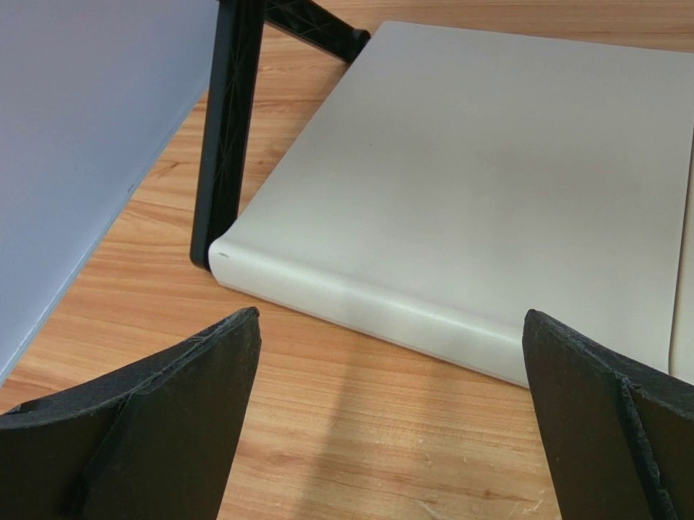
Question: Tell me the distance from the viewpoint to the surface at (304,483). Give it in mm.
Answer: About 211 mm.

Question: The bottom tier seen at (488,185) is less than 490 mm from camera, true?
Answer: yes

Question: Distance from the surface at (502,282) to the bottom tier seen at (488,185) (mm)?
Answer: Approximately 65 mm.

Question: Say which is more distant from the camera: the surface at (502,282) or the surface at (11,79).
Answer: The surface at (11,79) is the more distant one.

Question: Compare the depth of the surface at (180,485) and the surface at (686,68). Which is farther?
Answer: Farther: the surface at (686,68)

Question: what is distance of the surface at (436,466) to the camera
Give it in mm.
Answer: About 203 mm.

